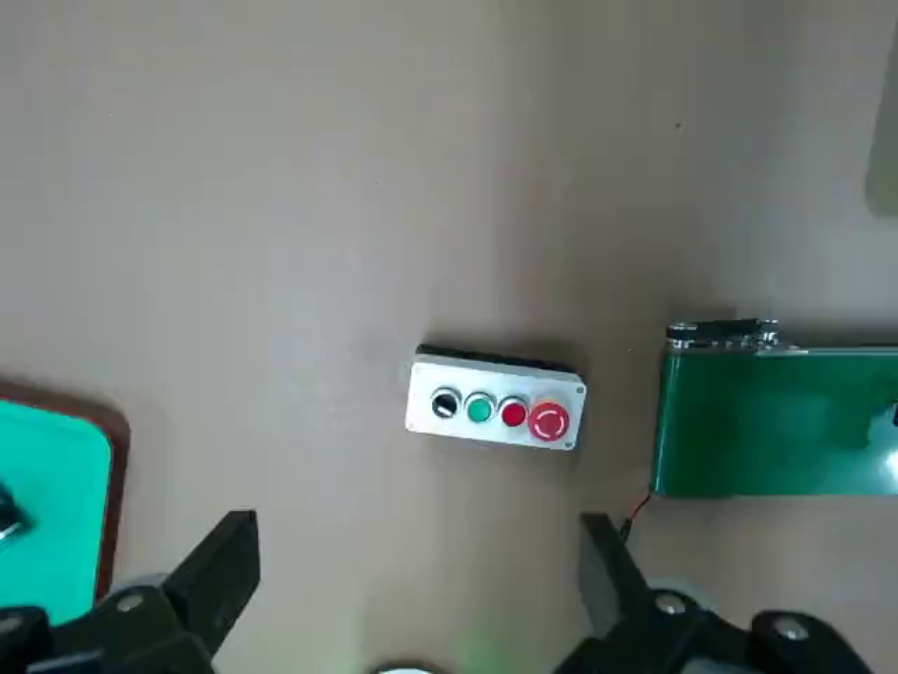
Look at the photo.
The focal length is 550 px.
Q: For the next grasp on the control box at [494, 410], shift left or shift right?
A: right
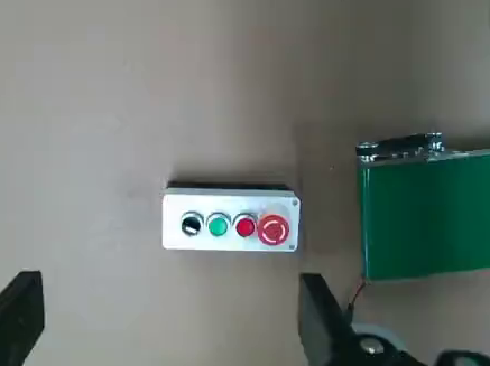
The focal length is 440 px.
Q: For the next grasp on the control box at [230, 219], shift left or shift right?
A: right
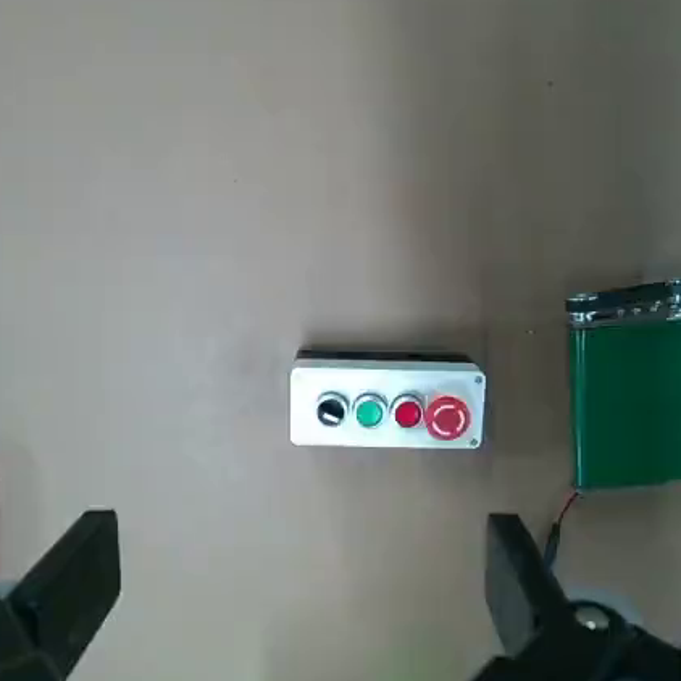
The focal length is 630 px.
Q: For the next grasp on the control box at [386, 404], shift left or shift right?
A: right
